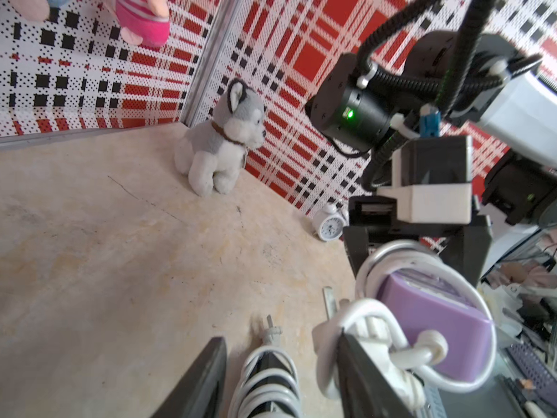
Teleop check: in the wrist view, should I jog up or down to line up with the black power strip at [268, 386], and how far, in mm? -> down 181
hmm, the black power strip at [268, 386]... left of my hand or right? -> left
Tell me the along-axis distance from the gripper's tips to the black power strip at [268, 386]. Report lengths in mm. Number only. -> 87
